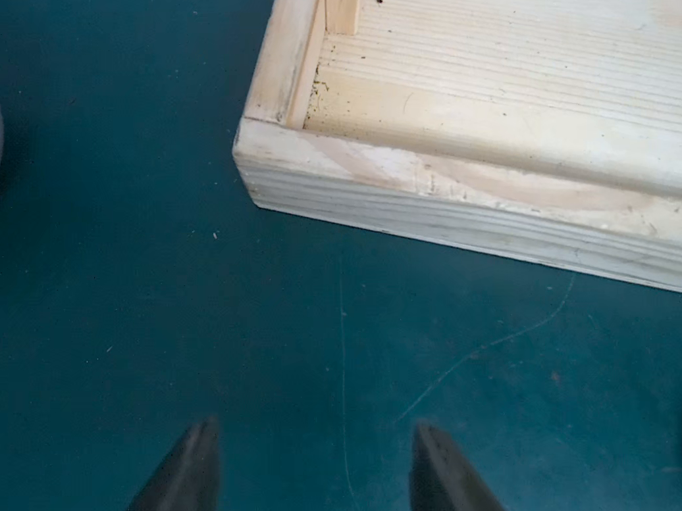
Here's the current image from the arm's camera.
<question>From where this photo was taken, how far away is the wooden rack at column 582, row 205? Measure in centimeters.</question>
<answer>That's 15.5cm.</answer>
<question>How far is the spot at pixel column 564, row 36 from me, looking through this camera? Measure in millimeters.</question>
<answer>Roughly 226mm from the viewpoint.</answer>
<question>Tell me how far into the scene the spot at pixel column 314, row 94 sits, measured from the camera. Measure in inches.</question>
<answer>8.4in, roughly.</answer>
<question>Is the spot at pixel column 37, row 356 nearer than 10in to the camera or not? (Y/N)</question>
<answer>Y</answer>
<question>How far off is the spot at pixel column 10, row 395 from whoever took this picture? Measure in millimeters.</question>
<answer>Around 187mm.</answer>
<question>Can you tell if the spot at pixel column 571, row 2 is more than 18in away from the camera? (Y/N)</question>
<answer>N</answer>
